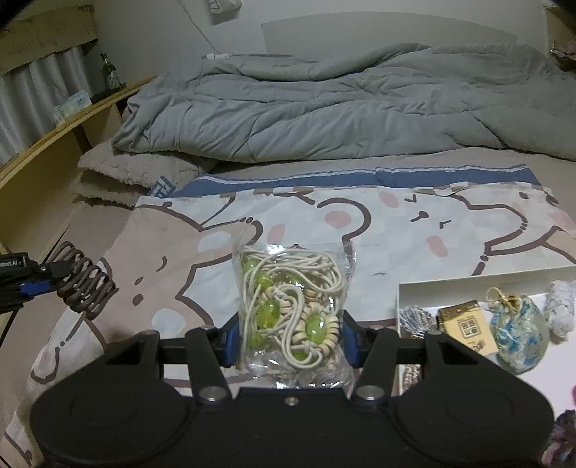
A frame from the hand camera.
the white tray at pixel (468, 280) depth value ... 26cm
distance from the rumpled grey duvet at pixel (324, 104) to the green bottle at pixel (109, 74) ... 109cm
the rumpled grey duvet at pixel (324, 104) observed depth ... 66cm
